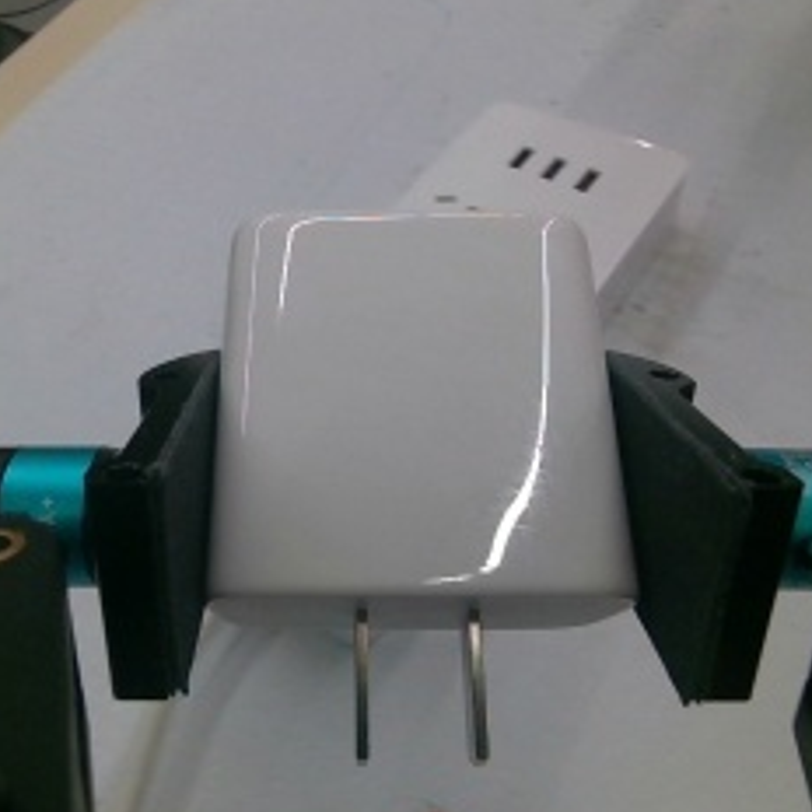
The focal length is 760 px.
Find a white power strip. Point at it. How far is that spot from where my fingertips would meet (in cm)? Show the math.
Where the fingertips would meet: at (404, 453), depth ≈ 11.4 cm
White power strip: at (533, 166), depth ≈ 29.4 cm
Forward = object depth − fingertip depth = 29.4 − 11.4 = 18.0 cm
Right of the fingertips ≈ 6.5 cm
Down from the fingertips ≈ -9.9 cm
Distance = √(forward² + right² + down²) = √(18.0² + 6.5² + (-9.9)²) = 21.5 cm
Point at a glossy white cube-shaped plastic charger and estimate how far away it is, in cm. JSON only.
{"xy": [418, 481], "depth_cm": 8.7}
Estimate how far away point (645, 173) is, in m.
0.282
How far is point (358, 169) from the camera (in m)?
0.354
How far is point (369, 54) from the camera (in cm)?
40.7
